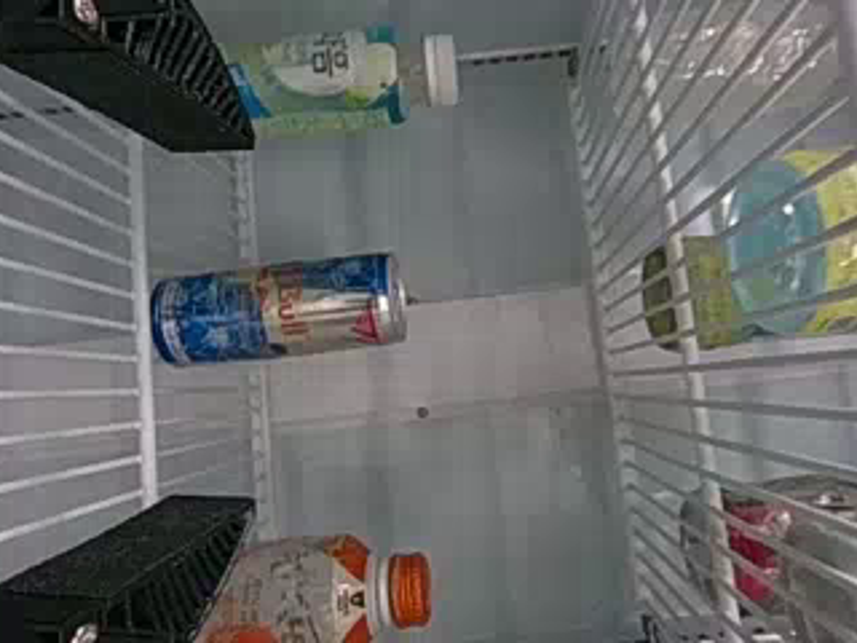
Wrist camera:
[request] Across, is the can located at (306,306) bigger than 0.029 m?
[reply] Yes.
[request] how long is the can located at (306,306)
[reply] 0.133 m.
